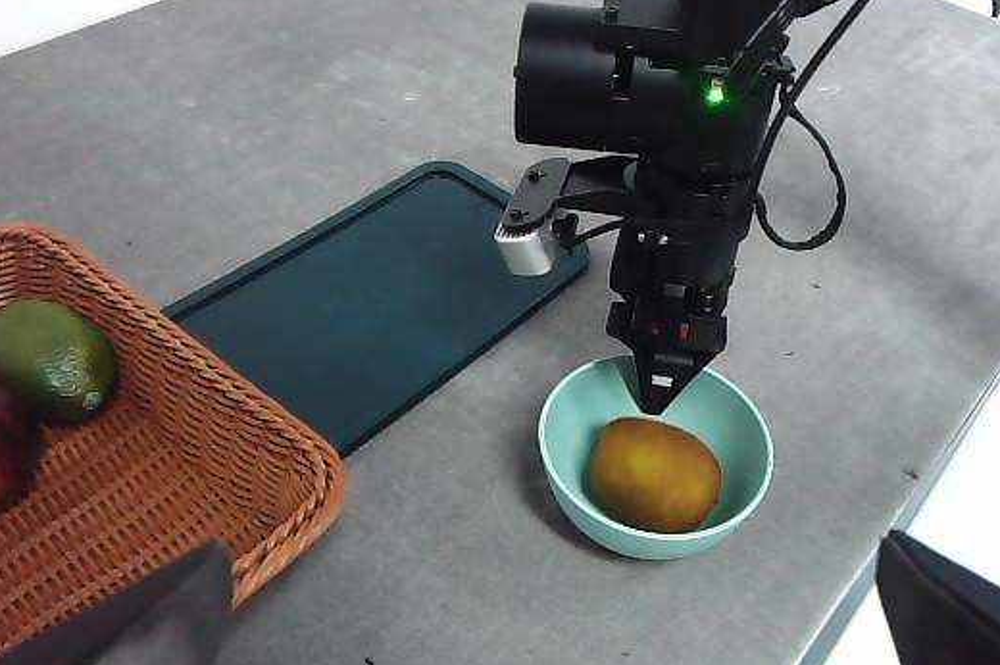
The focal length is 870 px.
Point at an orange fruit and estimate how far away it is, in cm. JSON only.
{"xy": [654, 475], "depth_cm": 44.3}
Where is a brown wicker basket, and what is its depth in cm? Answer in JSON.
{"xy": [143, 467], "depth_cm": 46.5}
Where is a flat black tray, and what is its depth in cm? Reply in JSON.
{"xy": [374, 300], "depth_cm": 57.3}
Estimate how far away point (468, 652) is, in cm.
42.0
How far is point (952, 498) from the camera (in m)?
0.502
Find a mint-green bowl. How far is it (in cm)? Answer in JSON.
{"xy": [558, 446], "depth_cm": 47.1}
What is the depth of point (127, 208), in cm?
62.3
